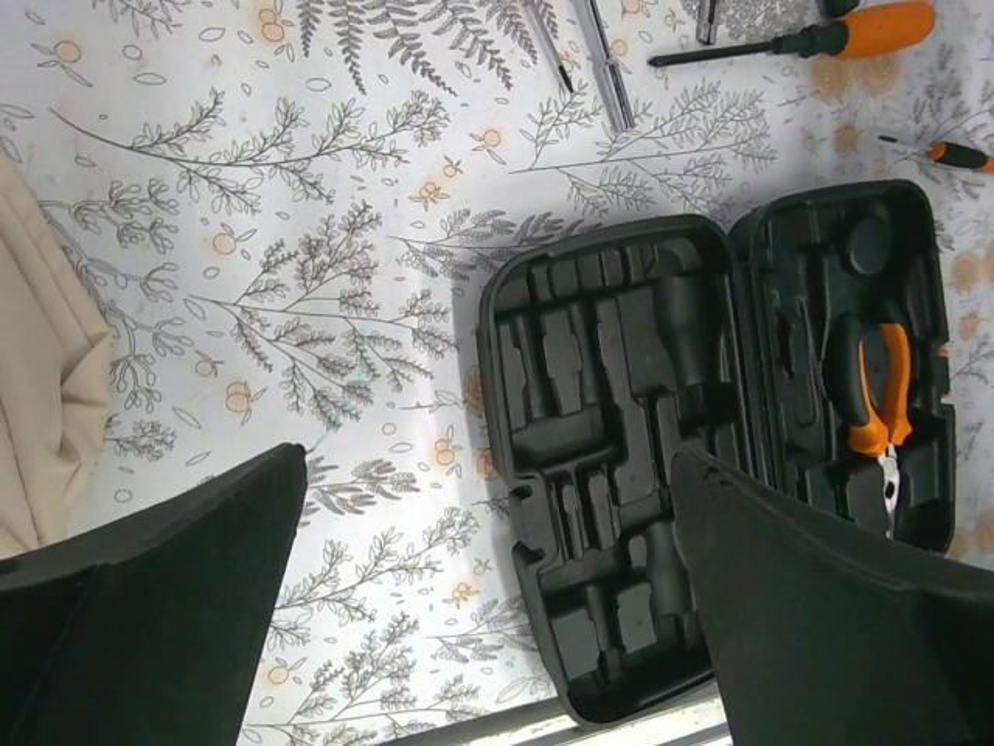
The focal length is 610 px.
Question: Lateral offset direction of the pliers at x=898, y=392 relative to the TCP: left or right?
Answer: right

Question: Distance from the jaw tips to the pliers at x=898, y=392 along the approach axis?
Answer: 15.1 cm

